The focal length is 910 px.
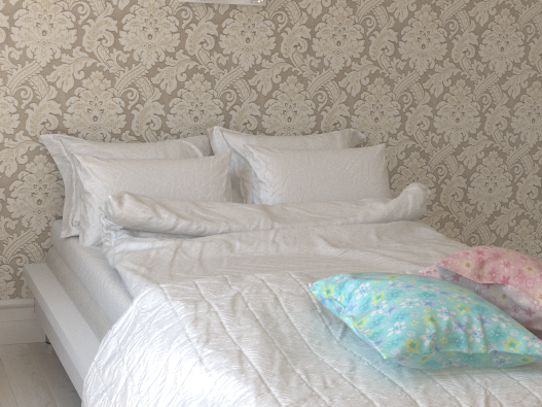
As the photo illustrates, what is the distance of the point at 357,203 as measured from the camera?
304 centimetres

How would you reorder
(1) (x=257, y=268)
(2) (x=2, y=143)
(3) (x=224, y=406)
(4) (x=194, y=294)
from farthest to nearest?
1. (2) (x=2, y=143)
2. (1) (x=257, y=268)
3. (4) (x=194, y=294)
4. (3) (x=224, y=406)

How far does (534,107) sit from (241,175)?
55.0 inches

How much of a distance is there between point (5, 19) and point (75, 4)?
0.24m

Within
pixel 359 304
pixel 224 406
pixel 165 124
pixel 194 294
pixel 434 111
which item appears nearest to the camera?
pixel 224 406

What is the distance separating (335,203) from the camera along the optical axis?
9.89 ft

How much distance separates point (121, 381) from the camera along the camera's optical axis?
194 centimetres

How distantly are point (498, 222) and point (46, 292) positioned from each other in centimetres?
197

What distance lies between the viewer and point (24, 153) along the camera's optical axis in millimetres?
3001

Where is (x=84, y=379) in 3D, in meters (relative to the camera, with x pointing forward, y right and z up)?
(2.10, -0.43, -0.40)

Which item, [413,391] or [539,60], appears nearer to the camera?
[413,391]

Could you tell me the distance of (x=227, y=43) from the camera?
10.6 feet

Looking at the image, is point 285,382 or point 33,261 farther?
point 33,261

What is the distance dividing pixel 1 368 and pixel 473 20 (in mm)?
2211

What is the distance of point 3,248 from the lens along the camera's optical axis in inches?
120

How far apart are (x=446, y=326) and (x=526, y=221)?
2.29 meters

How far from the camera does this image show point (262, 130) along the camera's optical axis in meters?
3.36

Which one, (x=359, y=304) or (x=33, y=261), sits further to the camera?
(x=33, y=261)

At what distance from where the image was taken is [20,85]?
295cm

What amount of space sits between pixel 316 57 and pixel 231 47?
0.34 meters

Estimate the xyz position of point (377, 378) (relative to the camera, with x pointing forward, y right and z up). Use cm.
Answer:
(175, 19, -32)

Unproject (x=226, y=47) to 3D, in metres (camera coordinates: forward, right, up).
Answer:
(3.23, -0.16, 0.56)

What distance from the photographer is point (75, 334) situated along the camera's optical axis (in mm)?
2476
